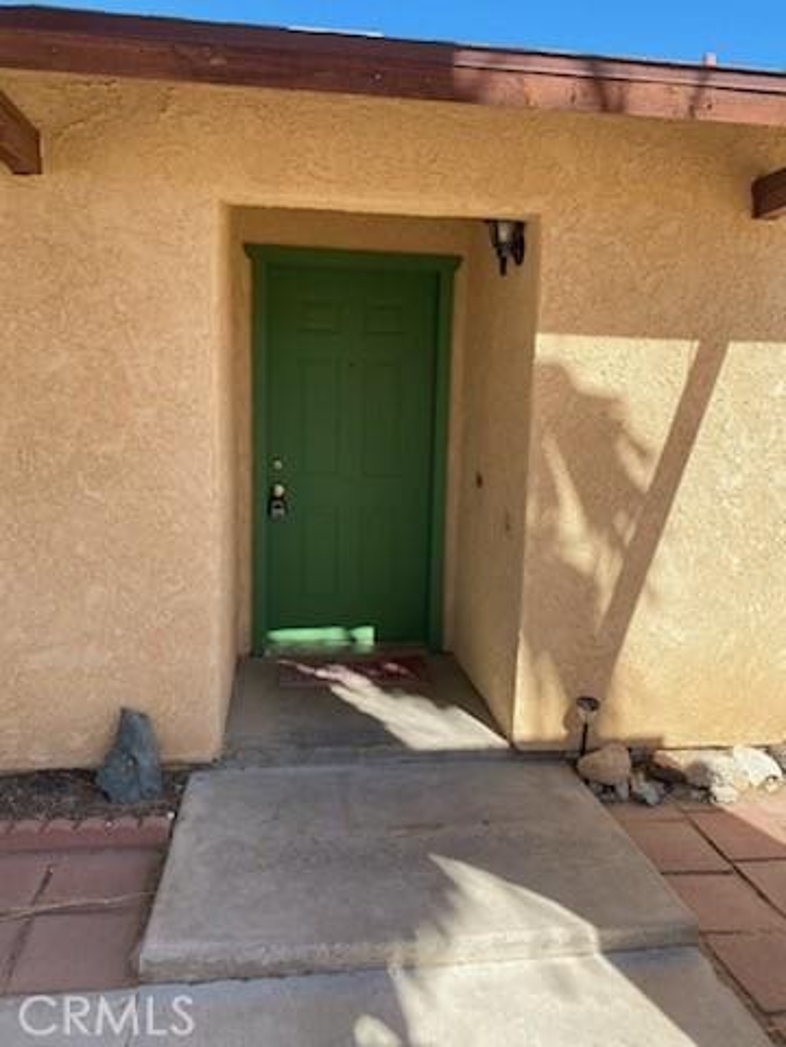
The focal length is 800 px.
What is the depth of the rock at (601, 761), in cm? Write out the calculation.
Edges: (577, 764), (631, 764)
Actual size ~ 28.1 cm
Size in the image = 631 - 577 = 54 px
Depth = focal length * actual size / size in the image = 800 * 28.1 / 54 = 416.3 cm
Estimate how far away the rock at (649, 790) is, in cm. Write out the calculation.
Edges: (630, 777), (664, 799)
Actual size ~ 20.8 cm
Size in the image = sqrt((664 - 630)**2 + (799 - 777)**2) = 40 px
Depth = focal length * actual size / size in the image = 800 * 20.8 / 40 = 416.0 cm
